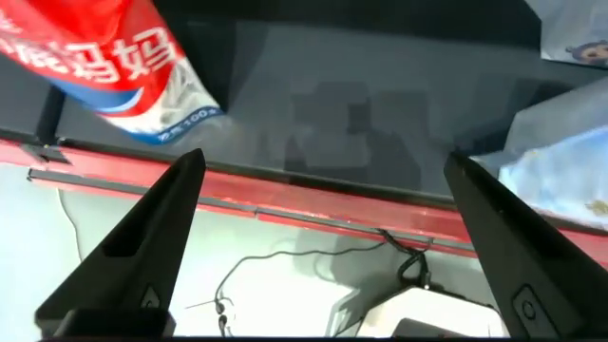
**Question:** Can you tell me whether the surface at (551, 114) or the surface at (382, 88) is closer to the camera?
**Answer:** The surface at (551, 114).

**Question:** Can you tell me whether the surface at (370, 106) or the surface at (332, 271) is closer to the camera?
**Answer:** The surface at (370, 106).

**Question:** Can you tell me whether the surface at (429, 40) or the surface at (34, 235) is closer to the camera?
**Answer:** The surface at (429, 40).

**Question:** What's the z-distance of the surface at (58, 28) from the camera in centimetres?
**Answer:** 14.4 cm.

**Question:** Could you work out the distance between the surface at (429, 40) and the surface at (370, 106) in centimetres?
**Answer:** 7.6 cm.

